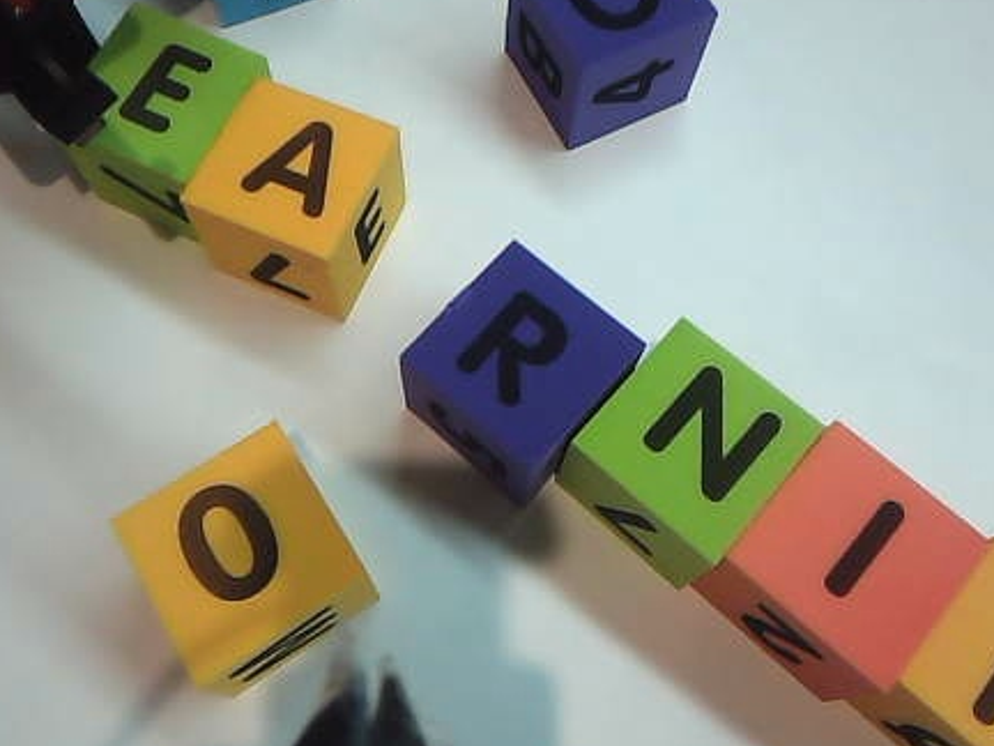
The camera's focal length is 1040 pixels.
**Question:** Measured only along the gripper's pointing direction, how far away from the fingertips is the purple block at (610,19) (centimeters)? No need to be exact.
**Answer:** 28cm.

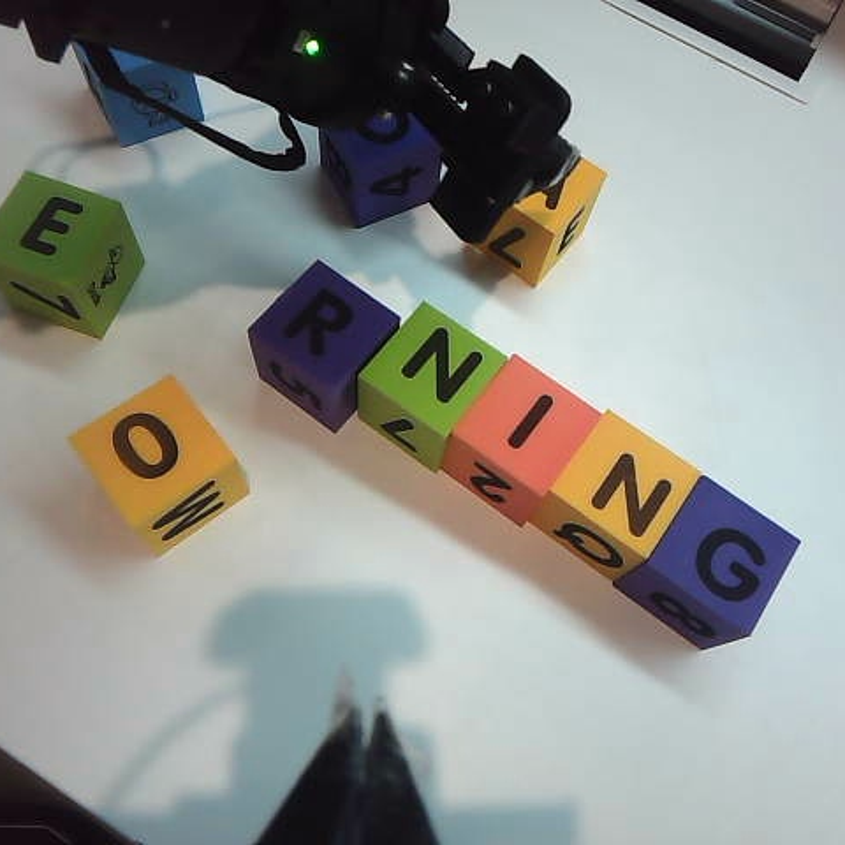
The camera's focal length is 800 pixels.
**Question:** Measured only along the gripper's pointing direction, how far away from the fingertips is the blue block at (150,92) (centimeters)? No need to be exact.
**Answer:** 39cm.

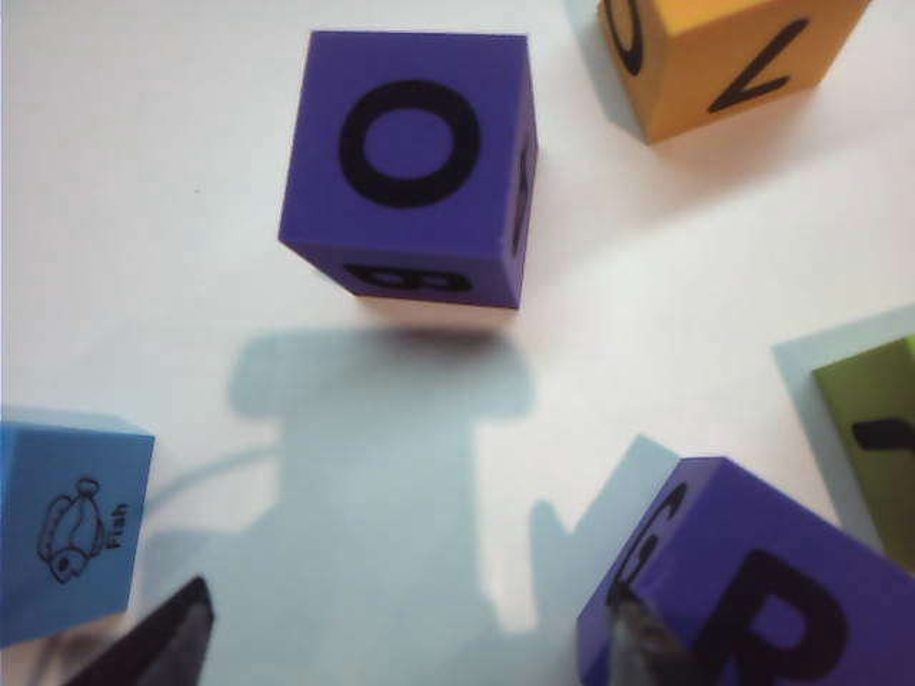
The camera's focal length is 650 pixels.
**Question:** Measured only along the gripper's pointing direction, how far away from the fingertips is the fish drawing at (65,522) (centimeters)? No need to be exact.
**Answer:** 5cm.

